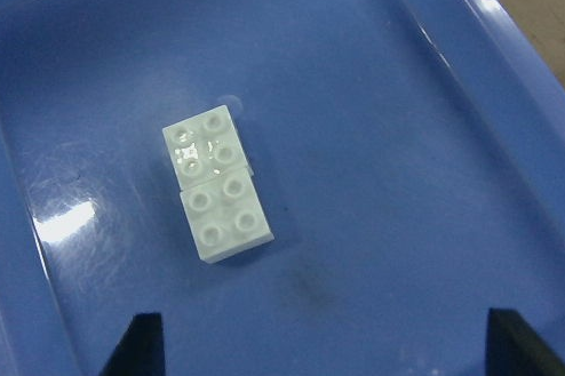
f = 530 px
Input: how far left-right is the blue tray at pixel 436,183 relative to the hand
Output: right: 6.0 centimetres
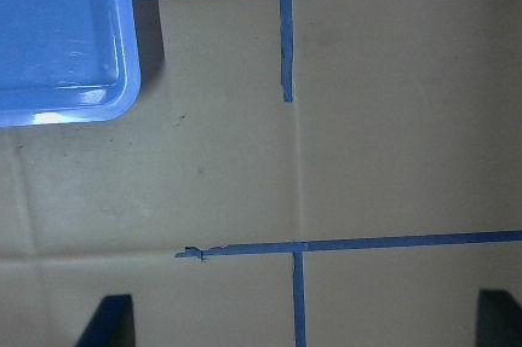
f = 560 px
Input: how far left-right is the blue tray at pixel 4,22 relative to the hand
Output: left: 22.8 centimetres
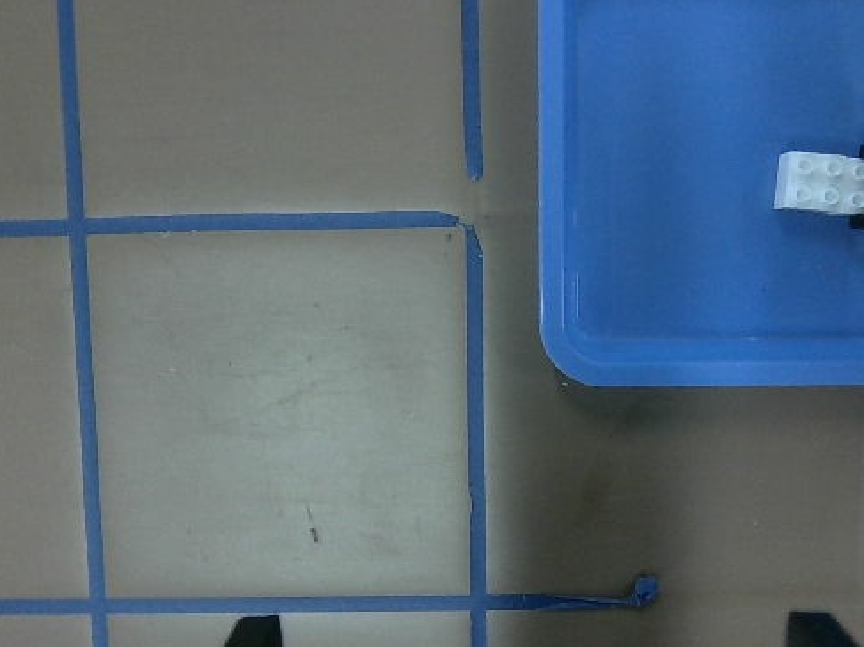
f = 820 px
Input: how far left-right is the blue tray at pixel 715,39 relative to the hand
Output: right: 12.6 centimetres
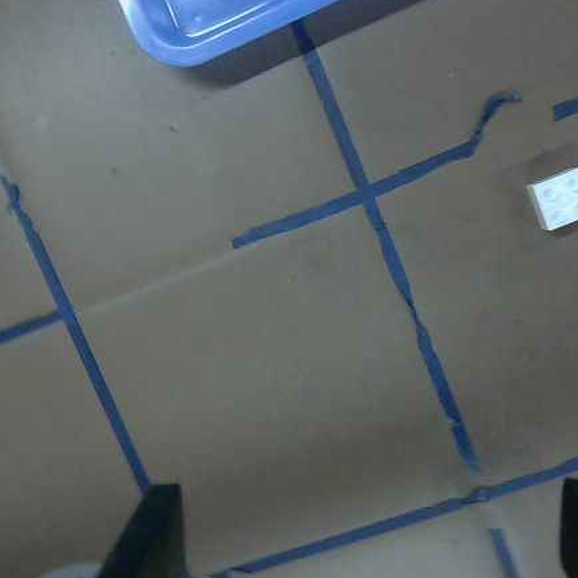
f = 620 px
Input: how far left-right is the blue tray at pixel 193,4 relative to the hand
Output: left: 10.2 centimetres
